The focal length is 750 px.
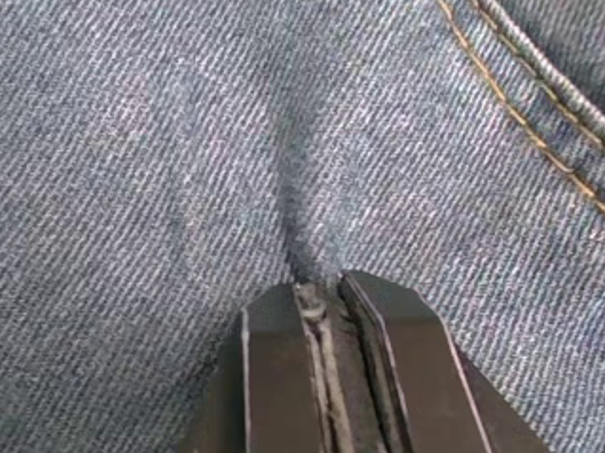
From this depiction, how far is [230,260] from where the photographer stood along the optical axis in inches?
3.66

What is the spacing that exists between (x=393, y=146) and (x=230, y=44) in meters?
0.03

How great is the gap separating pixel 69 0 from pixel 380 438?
2.81 inches

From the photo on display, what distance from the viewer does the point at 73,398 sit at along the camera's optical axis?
0.288ft

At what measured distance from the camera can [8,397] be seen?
8.6 cm

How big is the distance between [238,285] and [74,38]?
0.132 ft

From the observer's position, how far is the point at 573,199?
10.0cm

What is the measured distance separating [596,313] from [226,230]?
0.05 metres

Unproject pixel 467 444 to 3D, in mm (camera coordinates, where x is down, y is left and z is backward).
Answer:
(18, -14, -63)

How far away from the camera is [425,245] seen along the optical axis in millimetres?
100

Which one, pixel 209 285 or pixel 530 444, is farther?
pixel 209 285

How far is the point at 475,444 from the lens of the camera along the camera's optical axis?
0.206ft

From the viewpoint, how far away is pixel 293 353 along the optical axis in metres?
0.07

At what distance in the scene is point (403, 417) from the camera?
6.4cm

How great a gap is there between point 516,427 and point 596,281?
0.04 metres

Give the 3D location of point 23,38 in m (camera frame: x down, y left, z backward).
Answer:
(-0.025, 0.037, -0.098)

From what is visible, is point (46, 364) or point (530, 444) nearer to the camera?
point (530, 444)

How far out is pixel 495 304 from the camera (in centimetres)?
9.8

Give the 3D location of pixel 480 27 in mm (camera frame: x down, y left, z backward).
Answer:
(-29, -26, -112)

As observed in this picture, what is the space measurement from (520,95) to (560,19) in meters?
0.01
